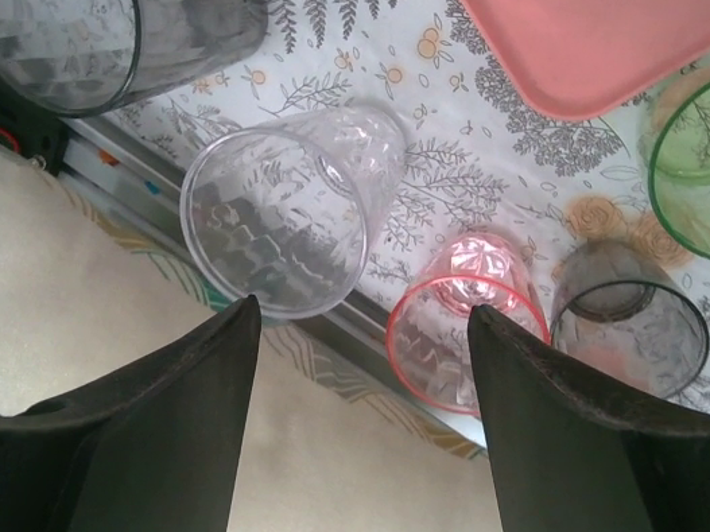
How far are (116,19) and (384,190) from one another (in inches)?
5.29

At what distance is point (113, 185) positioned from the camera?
407 mm

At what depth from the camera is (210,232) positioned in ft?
0.76

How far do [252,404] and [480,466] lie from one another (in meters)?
0.14

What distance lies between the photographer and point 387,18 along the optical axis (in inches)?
11.75

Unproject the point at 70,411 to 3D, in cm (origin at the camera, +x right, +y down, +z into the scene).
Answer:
(-3.9, 2.0, 7.4)

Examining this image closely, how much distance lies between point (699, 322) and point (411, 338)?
0.15m

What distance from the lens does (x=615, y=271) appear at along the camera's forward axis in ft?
0.85

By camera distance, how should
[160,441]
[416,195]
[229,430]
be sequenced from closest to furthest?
1. [160,441]
2. [229,430]
3. [416,195]

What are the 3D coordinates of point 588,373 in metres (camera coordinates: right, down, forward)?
(0.041, 0.019, 0.093)

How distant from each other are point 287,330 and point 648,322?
227mm

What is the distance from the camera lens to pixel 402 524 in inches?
11.93

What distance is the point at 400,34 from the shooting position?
0.30 meters

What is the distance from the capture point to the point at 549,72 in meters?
0.28

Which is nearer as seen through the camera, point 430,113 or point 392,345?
point 392,345

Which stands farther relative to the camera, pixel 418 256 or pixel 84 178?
pixel 84 178

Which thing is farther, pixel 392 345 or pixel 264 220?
pixel 392 345

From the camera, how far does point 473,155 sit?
31.8 centimetres

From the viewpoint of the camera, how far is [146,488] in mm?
77

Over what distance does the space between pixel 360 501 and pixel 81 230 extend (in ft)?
0.72

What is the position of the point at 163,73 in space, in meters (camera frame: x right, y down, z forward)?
(-0.083, -0.083, 0.227)

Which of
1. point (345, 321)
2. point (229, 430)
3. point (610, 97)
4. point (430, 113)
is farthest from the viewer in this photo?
point (345, 321)

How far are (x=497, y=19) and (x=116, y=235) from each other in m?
0.25
